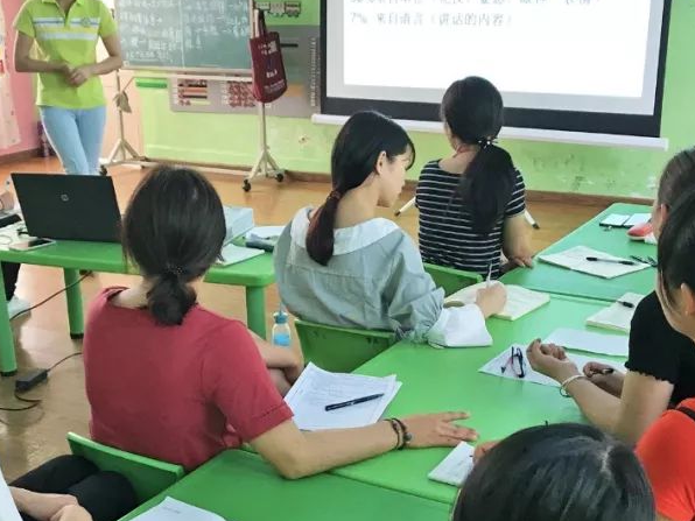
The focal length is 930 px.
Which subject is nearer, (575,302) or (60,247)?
(575,302)

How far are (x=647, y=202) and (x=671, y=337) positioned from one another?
4462mm

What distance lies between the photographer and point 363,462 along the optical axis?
1652mm

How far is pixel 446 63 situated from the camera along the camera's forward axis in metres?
5.80

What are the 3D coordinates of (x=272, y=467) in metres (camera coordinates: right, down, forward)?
(-0.14, 0.37, 1.64)

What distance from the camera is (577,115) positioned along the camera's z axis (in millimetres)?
5364

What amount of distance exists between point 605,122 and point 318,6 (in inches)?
97.0

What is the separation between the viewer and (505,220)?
297 cm

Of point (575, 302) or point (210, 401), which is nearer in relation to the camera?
point (210, 401)

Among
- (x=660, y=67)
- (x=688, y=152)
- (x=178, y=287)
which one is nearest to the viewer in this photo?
(x=178, y=287)

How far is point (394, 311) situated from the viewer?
2284 millimetres

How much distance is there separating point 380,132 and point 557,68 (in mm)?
3429

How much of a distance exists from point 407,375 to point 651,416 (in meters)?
0.57

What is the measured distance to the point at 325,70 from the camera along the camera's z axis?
6.03m

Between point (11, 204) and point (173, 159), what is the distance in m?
3.81

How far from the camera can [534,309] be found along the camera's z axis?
246cm

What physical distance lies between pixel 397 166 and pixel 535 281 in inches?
25.6

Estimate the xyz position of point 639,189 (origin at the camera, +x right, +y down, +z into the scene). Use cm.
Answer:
(186, -45, 602)

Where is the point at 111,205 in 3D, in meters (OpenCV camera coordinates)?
(-0.83, -0.19, 3.27)

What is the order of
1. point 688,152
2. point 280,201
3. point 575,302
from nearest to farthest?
point 688,152
point 575,302
point 280,201

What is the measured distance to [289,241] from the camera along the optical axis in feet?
8.05

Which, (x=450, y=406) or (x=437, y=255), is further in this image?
(x=437, y=255)

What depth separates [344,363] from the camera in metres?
2.48
